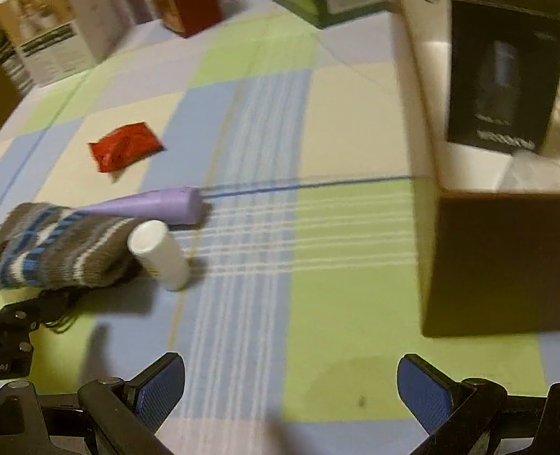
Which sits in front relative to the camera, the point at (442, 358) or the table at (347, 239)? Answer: The point at (442, 358).
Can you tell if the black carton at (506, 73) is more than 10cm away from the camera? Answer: Yes.
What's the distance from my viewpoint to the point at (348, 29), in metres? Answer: 0.456m.
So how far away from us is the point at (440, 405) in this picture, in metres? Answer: 0.095m.
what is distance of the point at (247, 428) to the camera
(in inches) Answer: 8.0in.
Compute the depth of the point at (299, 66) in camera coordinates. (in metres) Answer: 0.421m.
